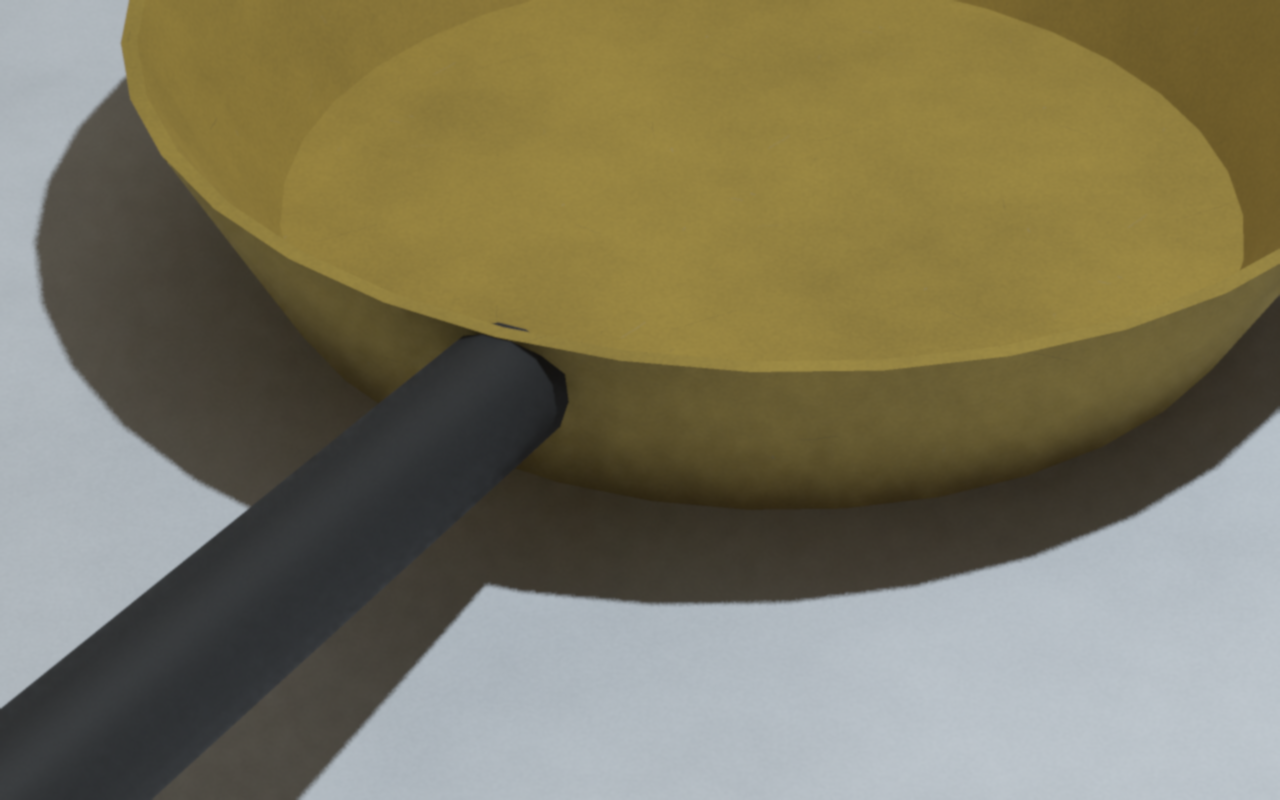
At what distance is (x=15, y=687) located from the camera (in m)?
0.531

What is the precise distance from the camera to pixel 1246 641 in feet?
1.783

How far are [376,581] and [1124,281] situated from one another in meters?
0.198

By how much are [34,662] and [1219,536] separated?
0.199 meters

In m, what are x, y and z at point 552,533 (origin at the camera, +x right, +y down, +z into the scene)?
(-0.015, 0.023, 0.566)

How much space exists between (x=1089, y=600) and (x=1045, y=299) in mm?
85

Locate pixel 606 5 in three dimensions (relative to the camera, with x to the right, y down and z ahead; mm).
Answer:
(-7, -84, 712)

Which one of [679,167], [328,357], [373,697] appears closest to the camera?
[373,697]

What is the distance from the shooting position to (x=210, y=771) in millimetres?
515

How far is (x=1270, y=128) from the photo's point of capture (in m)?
0.649

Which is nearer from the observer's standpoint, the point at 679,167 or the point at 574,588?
the point at 574,588

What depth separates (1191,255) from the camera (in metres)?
0.632

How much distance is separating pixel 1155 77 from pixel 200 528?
0.764 feet

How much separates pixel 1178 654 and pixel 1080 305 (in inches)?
3.82

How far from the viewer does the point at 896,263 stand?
0.629 meters

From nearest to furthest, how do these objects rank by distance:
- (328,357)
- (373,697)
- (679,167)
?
(373,697) → (328,357) → (679,167)

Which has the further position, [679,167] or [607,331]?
[679,167]

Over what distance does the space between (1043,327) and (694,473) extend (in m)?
0.086

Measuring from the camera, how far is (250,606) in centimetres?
45.3

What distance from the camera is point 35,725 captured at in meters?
0.416

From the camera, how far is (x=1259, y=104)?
65.6 cm

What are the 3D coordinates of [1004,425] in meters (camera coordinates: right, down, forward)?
(0.061, 0.004, 0.556)

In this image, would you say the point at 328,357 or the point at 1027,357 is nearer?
the point at 1027,357
